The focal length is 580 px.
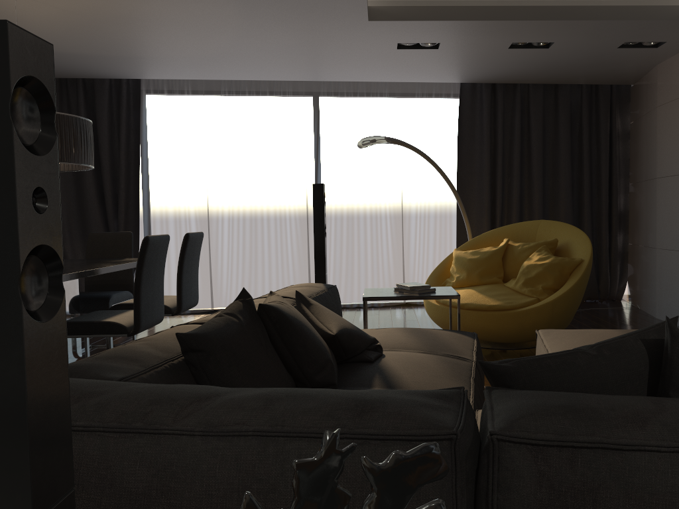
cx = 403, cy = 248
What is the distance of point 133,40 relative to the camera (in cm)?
467

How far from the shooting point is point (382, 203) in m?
6.79

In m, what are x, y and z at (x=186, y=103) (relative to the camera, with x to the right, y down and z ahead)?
(-2.39, -1.60, 6.44)

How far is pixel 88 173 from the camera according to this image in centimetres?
615

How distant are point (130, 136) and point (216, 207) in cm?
115

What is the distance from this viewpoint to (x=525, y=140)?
6.70 meters

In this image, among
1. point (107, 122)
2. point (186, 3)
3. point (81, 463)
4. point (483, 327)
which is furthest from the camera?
point (107, 122)

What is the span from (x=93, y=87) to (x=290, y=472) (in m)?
6.28

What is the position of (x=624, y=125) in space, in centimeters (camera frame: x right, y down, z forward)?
(257, -143, 676)

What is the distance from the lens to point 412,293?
12.1ft

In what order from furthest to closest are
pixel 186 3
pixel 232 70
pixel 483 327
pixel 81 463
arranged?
pixel 232 70 > pixel 483 327 > pixel 186 3 > pixel 81 463

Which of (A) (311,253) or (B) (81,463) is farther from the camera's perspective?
(A) (311,253)

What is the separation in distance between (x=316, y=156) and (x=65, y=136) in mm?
3310

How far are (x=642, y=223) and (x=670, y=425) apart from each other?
5.74 metres

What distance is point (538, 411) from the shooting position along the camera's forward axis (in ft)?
3.36

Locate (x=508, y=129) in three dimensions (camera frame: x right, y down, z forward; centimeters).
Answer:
(120, -136, 664)

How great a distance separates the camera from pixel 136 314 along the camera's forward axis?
3.30 m

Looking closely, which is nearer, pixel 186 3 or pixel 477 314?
pixel 186 3

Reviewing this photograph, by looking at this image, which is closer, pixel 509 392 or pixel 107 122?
pixel 509 392

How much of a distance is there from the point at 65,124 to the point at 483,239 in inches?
138

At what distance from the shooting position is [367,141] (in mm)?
5070

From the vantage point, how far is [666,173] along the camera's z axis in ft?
18.3

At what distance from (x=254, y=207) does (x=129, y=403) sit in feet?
18.4
